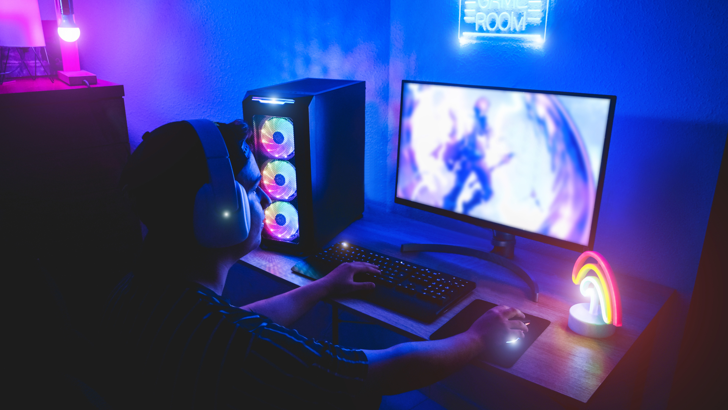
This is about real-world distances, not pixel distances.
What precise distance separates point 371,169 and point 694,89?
40.9 inches

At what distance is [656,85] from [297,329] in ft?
4.81

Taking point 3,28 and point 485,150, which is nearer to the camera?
point 485,150

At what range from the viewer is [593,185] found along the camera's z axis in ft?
3.53

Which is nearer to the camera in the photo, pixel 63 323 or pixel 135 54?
pixel 63 323

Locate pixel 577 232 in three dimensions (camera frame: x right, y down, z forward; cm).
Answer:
(51, 6, 113)

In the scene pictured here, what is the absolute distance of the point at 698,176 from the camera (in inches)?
44.7

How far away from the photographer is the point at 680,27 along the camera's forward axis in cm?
109

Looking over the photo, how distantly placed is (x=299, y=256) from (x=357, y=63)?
761 mm

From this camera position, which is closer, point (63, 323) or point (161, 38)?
point (63, 323)

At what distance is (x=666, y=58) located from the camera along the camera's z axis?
1.12 meters

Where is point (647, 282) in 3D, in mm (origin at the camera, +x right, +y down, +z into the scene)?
(746, 204, 1248)

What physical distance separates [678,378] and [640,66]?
73 cm

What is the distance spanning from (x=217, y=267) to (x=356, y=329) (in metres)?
1.11

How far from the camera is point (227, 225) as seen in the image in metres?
0.88

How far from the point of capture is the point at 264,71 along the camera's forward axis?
6.07 ft

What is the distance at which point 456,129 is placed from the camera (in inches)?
50.1

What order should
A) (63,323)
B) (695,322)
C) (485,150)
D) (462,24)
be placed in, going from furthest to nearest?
(462,24) > (485,150) > (695,322) > (63,323)

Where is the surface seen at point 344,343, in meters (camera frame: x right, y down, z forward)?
(-0.08, 0.58, 2.00)

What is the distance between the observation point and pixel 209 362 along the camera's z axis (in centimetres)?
71

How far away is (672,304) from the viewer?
1223mm

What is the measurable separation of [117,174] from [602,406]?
1.64 metres

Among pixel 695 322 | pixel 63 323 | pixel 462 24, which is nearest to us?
pixel 63 323
